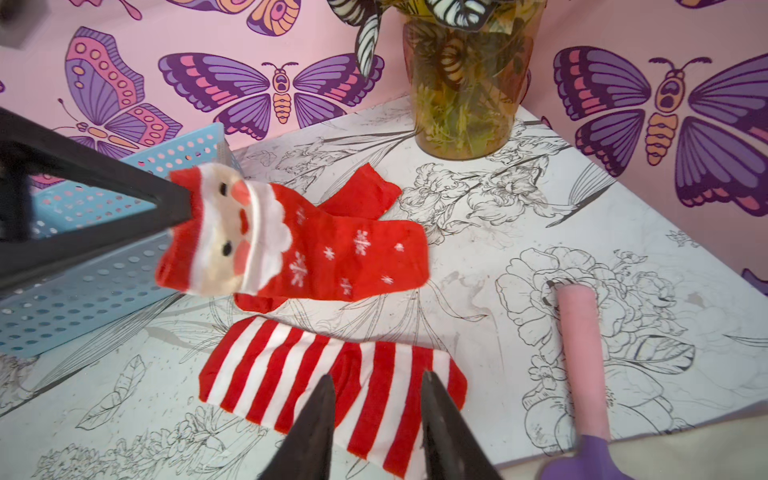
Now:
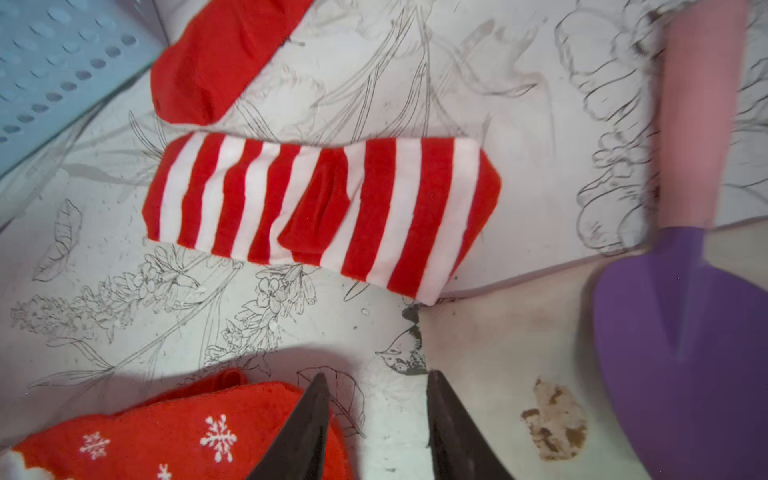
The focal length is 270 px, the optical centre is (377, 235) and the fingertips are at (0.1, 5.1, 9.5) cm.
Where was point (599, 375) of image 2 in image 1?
out of view
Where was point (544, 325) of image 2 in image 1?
out of view
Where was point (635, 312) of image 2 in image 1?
out of view
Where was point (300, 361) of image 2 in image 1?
out of view
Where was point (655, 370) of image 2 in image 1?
out of view
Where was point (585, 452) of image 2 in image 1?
out of view
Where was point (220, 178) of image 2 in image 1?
[267, 355]
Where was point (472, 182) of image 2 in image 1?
[445, 384]
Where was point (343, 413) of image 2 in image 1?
out of view
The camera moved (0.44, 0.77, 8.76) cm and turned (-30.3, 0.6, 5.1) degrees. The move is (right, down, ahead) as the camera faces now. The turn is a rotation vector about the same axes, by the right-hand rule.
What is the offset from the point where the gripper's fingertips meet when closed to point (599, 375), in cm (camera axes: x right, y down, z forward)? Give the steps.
In image 1: out of view, so can't triangulate
Depth ≈ 12.3 cm
Right of the camera ≈ 10.2 cm
Down from the camera ≈ 5.9 cm
Offset = (right, down, depth) - fingertips = (10.2, 5.9, 12.3) - (0.1, 5.1, 9.5) = (10.1, 0.8, 2.8) cm
Between the fingers? no
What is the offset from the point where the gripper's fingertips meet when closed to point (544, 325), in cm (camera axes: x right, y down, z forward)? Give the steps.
In image 1: out of view, so can't triangulate
Depth ≈ 13.1 cm
Right of the camera ≈ 8.1 cm
Down from the camera ≈ 4.0 cm
Offset = (right, down, depth) - fingertips = (8.1, 4.0, 13.1) - (0.1, 5.1, 9.5) = (8.0, -1.1, 3.6) cm
Between the fingers? no
